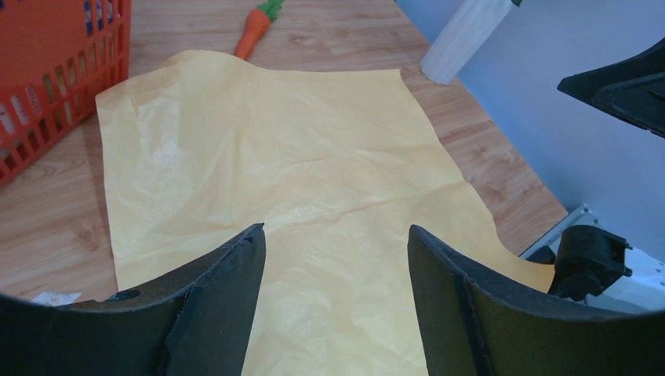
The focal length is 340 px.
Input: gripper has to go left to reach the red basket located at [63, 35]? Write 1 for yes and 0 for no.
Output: 1
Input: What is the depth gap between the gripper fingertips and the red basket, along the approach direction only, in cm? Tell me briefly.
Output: 22.2 centimetres forward.
